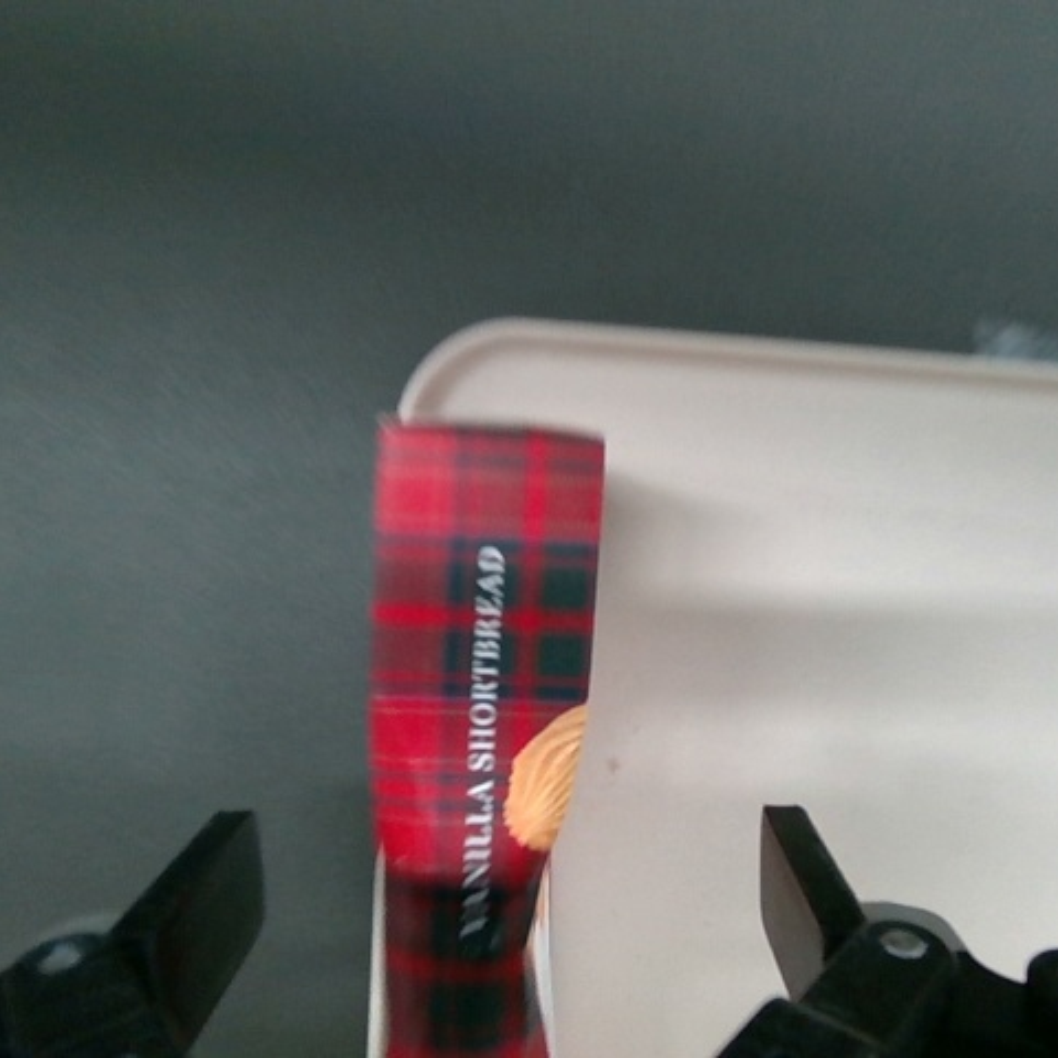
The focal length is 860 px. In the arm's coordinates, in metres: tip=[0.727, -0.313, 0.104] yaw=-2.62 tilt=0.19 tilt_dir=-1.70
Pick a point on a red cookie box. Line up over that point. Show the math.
Red cookie box: at (481, 706)
Spot straight below the gripper: (505, 814)
Gap right in the picture ≈ -0.004 m
Gap up in the picture ≈ 0.022 m
Picture right, in the arm's axes = (cos(yaw), sin(yaw)) = (cos(-2.62), sin(-2.62)) = (-0.867, -0.498)
Picture up, in the arm's axes = (-sin(yaw), cos(yaw)) = (0.498, -0.867)
Move = gap right × picture right + gap up × picture up = -0.004 × (-0.867, -0.498) + 0.022 × (0.498, -0.867) = (0.014, -0.017) m
New position = tip + move = (0.727, -0.313) + (0.014, -0.017) = (0.741, -0.330) m
Distance to move = √(0.014² + (-0.017)²) = 0.022 m
Already lined up (within 0.02 m)? 0.022 ≥ 0.02, so no
